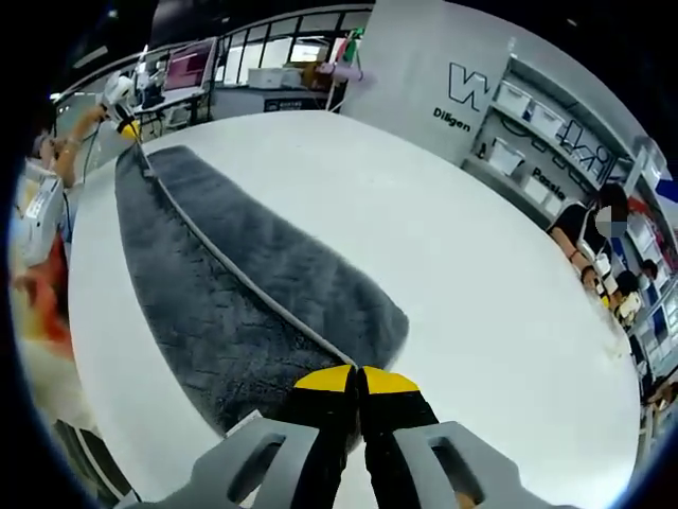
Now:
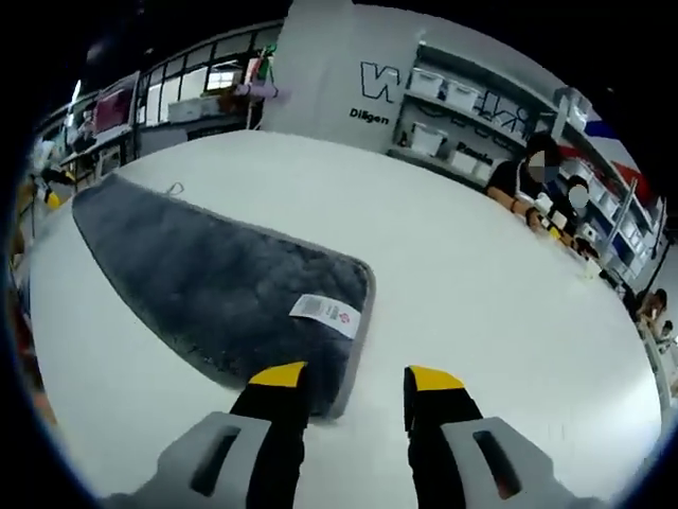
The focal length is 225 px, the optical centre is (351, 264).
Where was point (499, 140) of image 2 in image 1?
[574, 175]
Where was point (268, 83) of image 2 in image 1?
[354, 65]
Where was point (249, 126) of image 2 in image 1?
[329, 107]
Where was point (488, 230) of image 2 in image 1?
[542, 284]
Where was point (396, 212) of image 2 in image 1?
[459, 248]
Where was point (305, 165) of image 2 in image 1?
[379, 169]
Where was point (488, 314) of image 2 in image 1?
[508, 384]
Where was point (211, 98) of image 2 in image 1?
[293, 70]
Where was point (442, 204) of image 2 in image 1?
[506, 243]
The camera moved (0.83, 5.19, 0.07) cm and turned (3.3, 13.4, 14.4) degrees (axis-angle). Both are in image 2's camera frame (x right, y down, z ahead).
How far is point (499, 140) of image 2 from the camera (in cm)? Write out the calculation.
Same point in image 1: (574, 175)
Lens distortion: too large to triangulate
Depth: about 187.6 cm
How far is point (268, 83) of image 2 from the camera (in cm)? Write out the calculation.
Same point in image 1: (354, 65)
Lens distortion: too large to triangulate
Depth: about 173.5 cm
